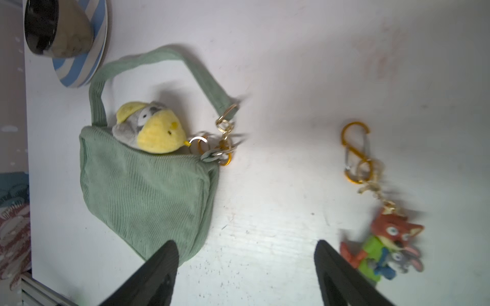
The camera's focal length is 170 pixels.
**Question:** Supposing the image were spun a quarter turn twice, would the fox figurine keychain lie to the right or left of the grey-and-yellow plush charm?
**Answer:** left

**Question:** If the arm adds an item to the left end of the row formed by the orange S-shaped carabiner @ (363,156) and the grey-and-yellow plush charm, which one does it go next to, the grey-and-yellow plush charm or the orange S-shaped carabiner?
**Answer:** the grey-and-yellow plush charm

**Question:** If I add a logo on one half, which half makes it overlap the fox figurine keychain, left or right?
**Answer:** right

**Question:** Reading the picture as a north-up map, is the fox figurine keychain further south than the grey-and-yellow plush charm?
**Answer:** yes

